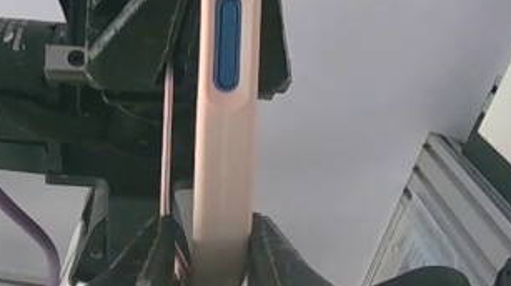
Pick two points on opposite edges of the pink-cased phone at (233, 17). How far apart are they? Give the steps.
True size ≈ 1.1 cm
Opposite edges: (202, 16), (258, 19)
Size in pixels = √((258 − 202)² + (19 − 16)²) = 56 px
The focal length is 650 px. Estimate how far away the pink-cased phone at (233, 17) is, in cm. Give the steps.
Depth = focal length × true size / size in pixels = 650 × 1.1 / 56 = 12.8 cm
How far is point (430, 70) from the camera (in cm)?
69.0
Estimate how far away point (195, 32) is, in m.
0.165
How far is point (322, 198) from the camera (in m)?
0.755
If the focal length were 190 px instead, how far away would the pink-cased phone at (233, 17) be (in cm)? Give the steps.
Depth = focal length × true size / size in pixels = 190 × 1.1 / 56 = 3.7 cm
